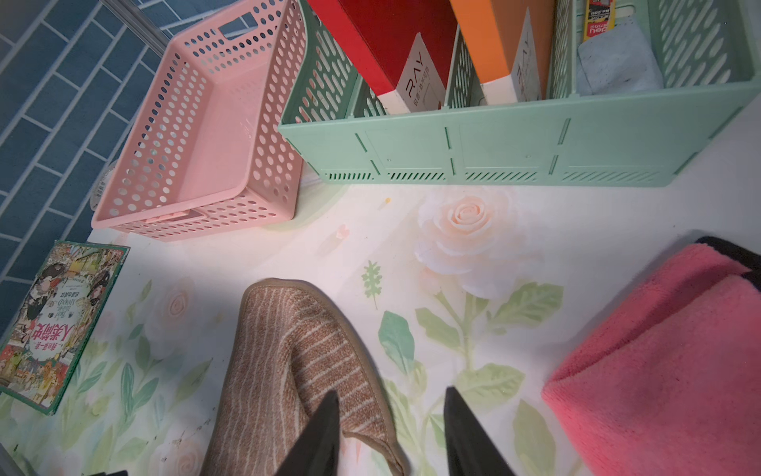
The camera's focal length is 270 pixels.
Query: State the lateral offset of the brown striped dishcloth with respect to the gripper tips. Answer in cm.
Result: 8.6 centimeters to the left.
Query: Measure how far the white label at (418, 93) is from the gripper's fingertips. Answer in cm.
Result: About 22.1 centimeters.
Query: Compute the distance along the gripper's forward axis from the finger tips to the brown striped dishcloth. Answer in cm.
Result: About 13.3 centimeters.
